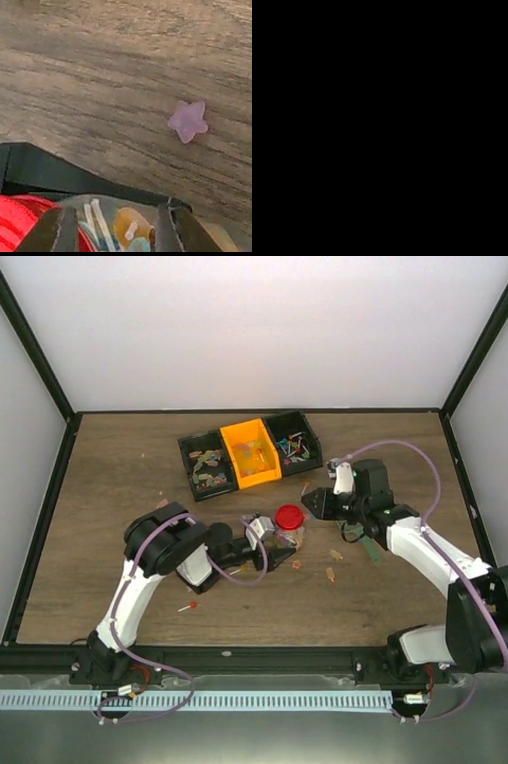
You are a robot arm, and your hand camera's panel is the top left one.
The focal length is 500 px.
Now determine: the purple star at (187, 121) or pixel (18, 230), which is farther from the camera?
The purple star at (187, 121).

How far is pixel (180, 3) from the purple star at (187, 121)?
68 mm.

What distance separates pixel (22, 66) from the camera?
331 mm.

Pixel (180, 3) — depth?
270 mm.

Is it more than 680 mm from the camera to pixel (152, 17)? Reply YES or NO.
NO.

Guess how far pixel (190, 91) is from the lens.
257 mm.

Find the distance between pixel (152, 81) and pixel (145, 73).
7 mm.

